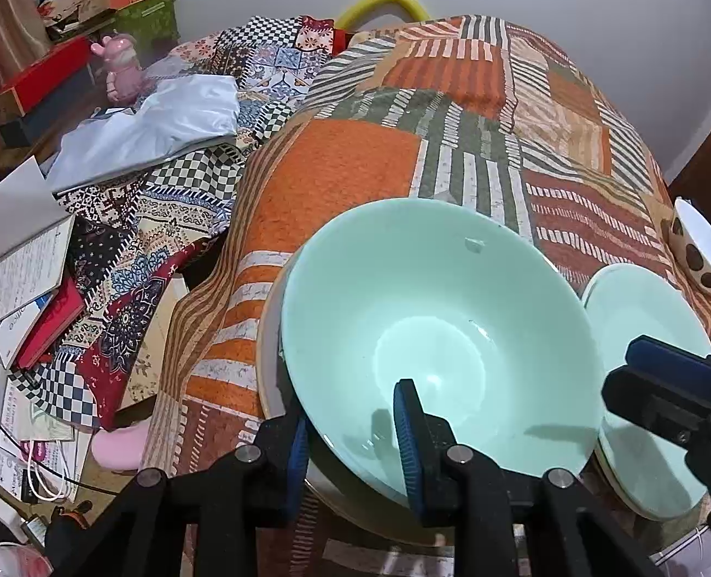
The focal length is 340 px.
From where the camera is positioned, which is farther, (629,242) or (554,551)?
(629,242)

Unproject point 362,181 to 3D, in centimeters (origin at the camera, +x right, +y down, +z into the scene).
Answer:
(0.6, -8.2, 24.9)

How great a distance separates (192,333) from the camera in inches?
8.76

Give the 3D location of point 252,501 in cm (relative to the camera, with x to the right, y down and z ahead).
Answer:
(-2.3, 4.8, 6.2)

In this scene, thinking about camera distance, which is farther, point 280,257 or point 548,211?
point 548,211

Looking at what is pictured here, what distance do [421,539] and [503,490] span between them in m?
0.061

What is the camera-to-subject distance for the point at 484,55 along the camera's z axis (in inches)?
17.43

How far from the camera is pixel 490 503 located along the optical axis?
0.055 metres

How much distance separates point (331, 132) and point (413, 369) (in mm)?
235

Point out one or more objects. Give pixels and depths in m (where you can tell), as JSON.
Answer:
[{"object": "cream bowl", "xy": [270, 358]}, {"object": "mint green bowl", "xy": [439, 325], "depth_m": 0.164}]

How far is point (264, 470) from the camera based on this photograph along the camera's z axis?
7.1 cm

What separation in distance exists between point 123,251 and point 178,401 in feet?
1.161

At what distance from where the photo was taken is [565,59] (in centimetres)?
54.2

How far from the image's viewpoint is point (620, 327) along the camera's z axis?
0.180 metres

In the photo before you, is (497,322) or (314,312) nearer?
(314,312)

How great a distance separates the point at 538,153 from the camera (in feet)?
1.030

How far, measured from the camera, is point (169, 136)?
1.426 ft

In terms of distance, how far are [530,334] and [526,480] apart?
0.337 feet
